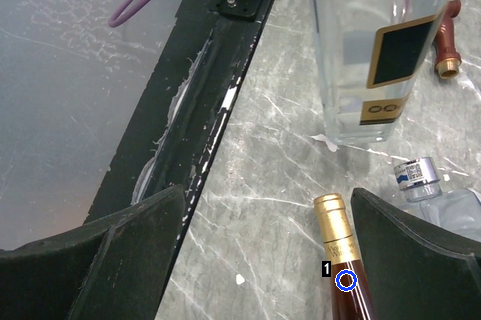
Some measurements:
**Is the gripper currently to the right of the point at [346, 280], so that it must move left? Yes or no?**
No

